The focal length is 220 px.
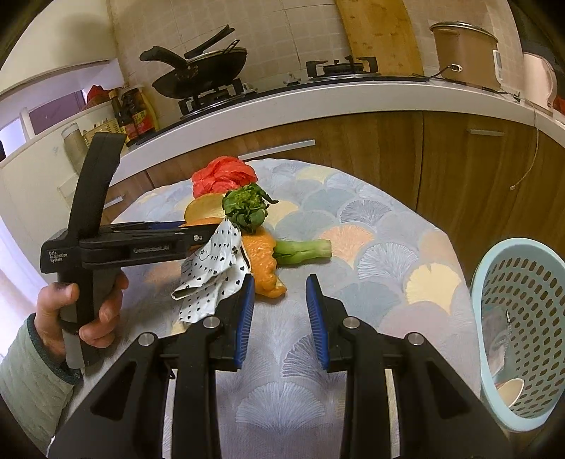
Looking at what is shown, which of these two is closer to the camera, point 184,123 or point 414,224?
point 414,224

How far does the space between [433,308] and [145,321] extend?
0.252m

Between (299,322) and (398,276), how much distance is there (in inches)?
3.34

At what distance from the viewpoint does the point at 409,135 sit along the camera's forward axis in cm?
33.9

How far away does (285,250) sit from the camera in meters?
0.176

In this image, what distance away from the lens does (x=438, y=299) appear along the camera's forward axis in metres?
0.126

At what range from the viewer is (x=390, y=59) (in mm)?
578

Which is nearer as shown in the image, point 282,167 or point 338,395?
point 338,395

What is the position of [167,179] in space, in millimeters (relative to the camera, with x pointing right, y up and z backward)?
(-249, 110, -423)

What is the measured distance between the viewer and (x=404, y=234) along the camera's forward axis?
180mm

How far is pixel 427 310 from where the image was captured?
123 millimetres

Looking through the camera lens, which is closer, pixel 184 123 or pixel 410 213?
pixel 410 213

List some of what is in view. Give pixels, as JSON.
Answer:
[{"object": "light blue trash basket", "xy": [523, 318]}]

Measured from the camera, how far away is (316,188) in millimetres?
264

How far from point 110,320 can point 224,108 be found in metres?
0.419

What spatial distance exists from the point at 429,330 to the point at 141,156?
0.524m

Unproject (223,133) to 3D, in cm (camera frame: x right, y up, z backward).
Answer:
(-10.3, 17.0, -35.0)

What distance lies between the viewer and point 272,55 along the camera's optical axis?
672 millimetres
